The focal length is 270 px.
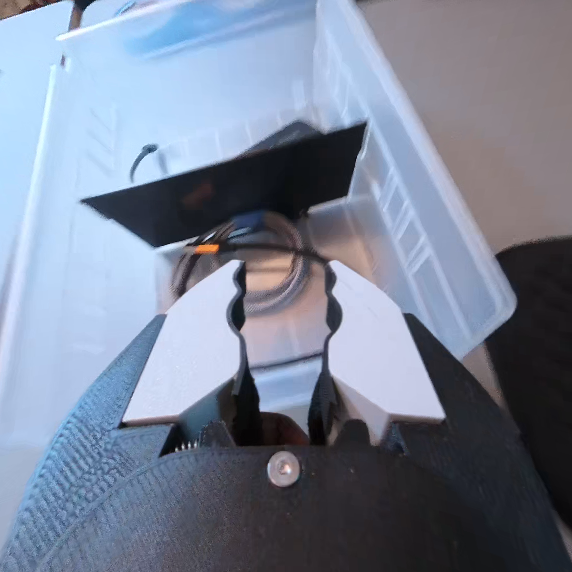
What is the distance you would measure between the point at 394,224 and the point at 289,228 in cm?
8.2

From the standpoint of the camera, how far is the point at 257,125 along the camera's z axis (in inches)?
11.21

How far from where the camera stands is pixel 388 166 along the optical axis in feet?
0.515

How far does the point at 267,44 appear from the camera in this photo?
0.233m

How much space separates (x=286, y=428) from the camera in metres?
0.180

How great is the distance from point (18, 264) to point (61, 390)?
6.8 cm

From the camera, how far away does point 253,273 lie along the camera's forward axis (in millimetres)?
227

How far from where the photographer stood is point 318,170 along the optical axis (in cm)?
19.7

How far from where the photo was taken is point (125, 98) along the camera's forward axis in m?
0.247

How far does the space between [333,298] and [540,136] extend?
283 mm

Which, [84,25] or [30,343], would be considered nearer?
[30,343]

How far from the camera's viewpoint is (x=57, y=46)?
37.7 centimetres

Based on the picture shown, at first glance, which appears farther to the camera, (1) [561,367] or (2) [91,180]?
(2) [91,180]

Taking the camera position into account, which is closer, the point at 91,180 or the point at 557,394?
the point at 557,394

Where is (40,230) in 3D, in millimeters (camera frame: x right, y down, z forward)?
(-137, -31, 150)

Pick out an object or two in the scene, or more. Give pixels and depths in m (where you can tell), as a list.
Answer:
- black sheet [243, 188]: 0.199 m
- coiled braided cable [289, 293]
- orange plug [207, 248]: 0.211 m
- clear plastic bin [417, 206]

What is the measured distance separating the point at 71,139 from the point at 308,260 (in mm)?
192

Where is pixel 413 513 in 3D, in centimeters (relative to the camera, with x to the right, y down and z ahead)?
(2.1, 3.7, 4.4)
